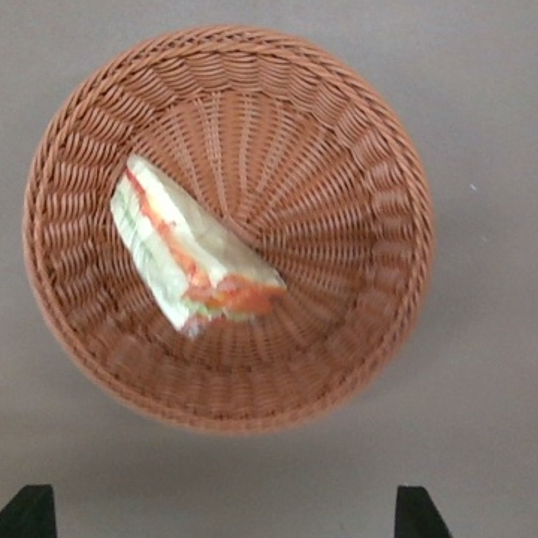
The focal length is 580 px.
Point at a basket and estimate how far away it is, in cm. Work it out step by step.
Pixel: (250, 115)
Edge pixels: (24, 229), (432, 229)
Span in pixels = 432 - 24 = 408 px
Actual span ≈ 28.8 cm
Distance from the camera = focal length · actual span / span in pixels = 580 · 28.8 / 408 = 40.9 cm
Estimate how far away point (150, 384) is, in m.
0.457
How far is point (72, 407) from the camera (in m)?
0.510
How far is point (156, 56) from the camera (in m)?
0.374
